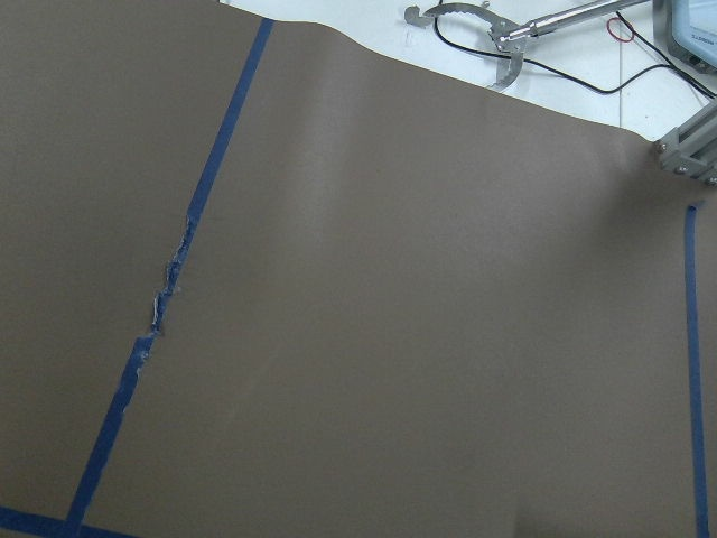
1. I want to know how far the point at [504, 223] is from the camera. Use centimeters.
Approximately 41.7 cm.
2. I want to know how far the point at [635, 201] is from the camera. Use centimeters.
Approximately 45.3 cm.
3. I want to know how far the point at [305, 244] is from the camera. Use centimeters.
Approximately 37.6 cm.
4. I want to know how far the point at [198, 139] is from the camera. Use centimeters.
Approximately 39.0 cm.
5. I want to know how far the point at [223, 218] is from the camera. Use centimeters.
Approximately 37.1 cm.
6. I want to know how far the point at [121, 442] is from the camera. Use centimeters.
Approximately 30.6 cm.
